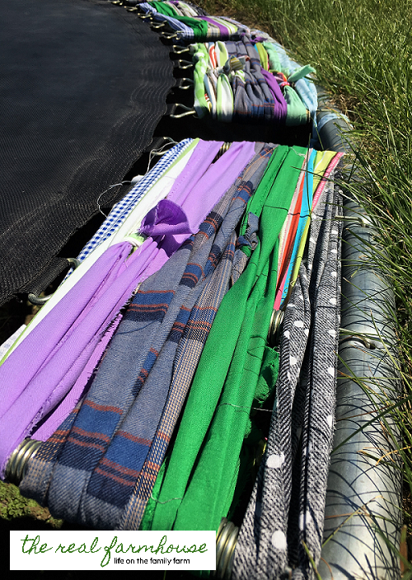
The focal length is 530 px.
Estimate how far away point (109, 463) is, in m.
0.314
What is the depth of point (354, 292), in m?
0.442
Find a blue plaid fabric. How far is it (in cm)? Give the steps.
Position in the image: (141, 400)
Endpoints: (65, 516), (256, 147)
Size in the image = √((256 - 65)² + (516 - 147)²) = 416 px
True size ≈ 26.6 cm
Depth = focal length · true size / size in the image = 530 · 26.6 / 416 = 33.9 cm
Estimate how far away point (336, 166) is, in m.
0.597
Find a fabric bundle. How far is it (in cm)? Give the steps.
Position in the image: (245, 83)
Endpoints: (194, 65), (308, 111)
Size in the image = √((308 - 194)² + (111 - 65)²) = 123 px
True size ≈ 17.9 cm
Depth = focal length · true size / size in the image = 530 · 17.9 / 123 = 77.1 cm
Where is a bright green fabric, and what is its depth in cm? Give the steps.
Position in the image: (228, 373)
Endpoints: (182, 528), (291, 149)
Size in the image = √((291 - 182)² + (528 - 149)²) = 394 px
True size ≈ 26.5 cm
Depth = focal length · true size / size in the image = 530 · 26.5 / 394 = 35.6 cm
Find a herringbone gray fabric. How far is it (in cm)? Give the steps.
Position in the image: (297, 419)
Endpoints: (274, 577), (334, 175)
Size in the image = √((334 - 274)² + (577 - 175)²) = 406 px
True size ≈ 25.8 cm
Depth = focal length · true size / size in the image = 530 · 25.8 / 406 = 33.7 cm
